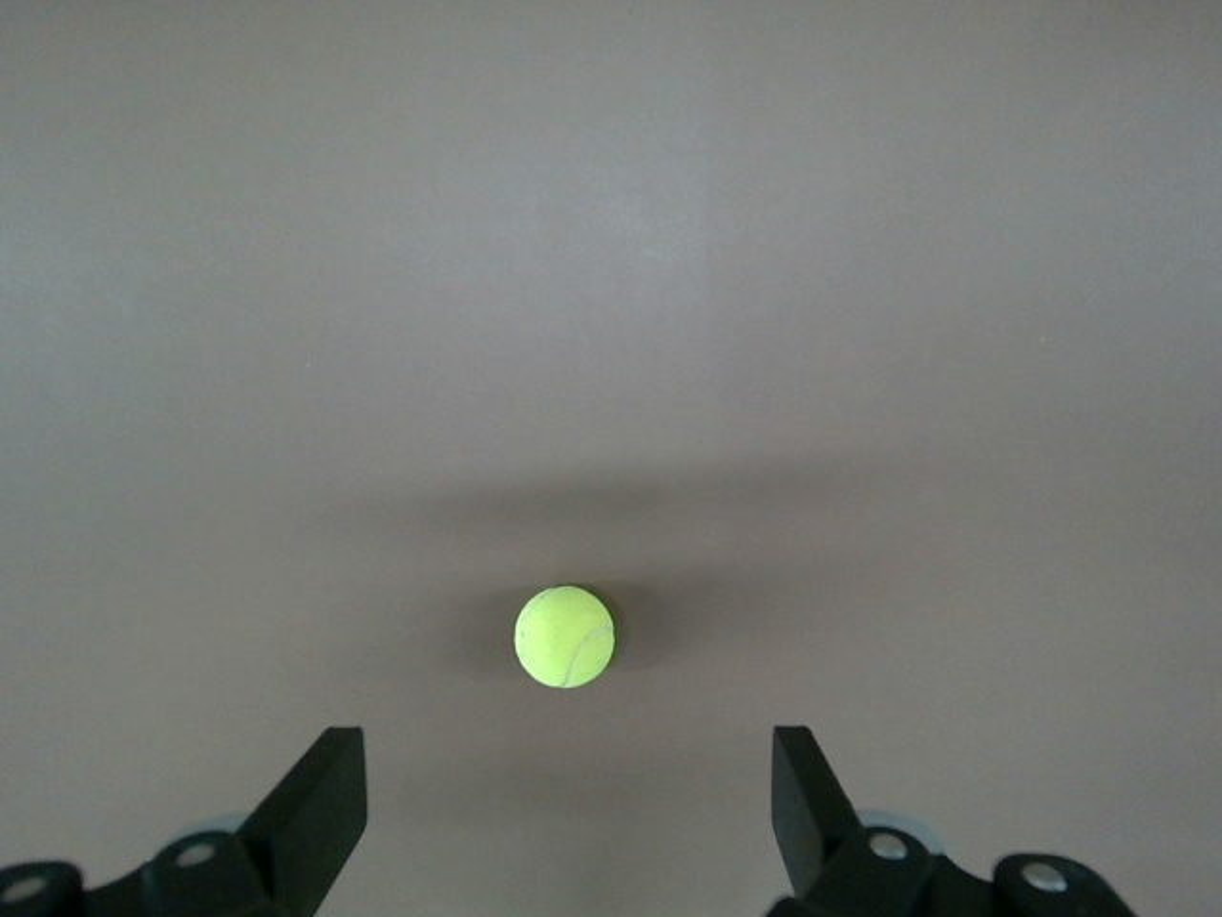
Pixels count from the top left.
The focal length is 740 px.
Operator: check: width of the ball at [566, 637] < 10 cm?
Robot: yes
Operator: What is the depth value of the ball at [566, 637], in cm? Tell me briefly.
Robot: In camera coordinates, the ball at [566, 637] has a depth of 46.8 cm.
